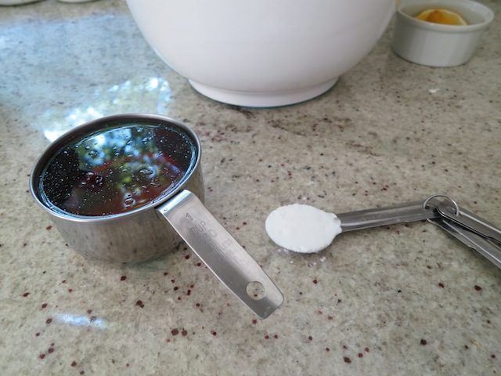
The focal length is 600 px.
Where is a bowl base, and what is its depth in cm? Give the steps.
Position in the image: (262, 96)
Opposite edges: (196, 90), (333, 85)
Size in the image = sqrt((333 - 196)**2 + (90 - 85)**2) = 137 px
Physical size ~ 9.5 cm
Depth = focal length * physical size / size in the image = 600 * 9.5 / 137 = 41.6 cm
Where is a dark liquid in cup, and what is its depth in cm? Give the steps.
Position in the image: (117, 169)
Opposite edges: (40, 189), (195, 147)
Size in the image = sqrt((195 - 40)**2 + (189 - 147)**2) = 161 px
Physical size ~ 8.0 cm
Depth = focal length * physical size / size in the image = 600 * 8.0 / 161 = 29.8 cm
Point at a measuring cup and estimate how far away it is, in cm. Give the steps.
Position in the image: (142, 200)
Opposite edges: (51, 144), (281, 294)
Size in the image = sqrt((281 - 51)**2 + (294 - 144)**2) = 275 px
Physical size ~ 13.1 cm
Depth = focal length * physical size / size in the image = 600 * 13.1 / 275 = 28.6 cm
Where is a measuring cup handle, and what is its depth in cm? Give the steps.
Position in the image: (222, 254)
Opposite edges: (171, 199), (274, 310)
Size in the image = sqrt((274 - 171)**2 + (310 - 199)**2) = 151 px
Physical size ~ 6.6 cm
Depth = focal length * physical size / size in the image = 600 * 6.6 / 151 = 26.2 cm
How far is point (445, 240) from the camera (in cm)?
31.5
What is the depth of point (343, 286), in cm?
29.4
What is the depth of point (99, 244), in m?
0.277
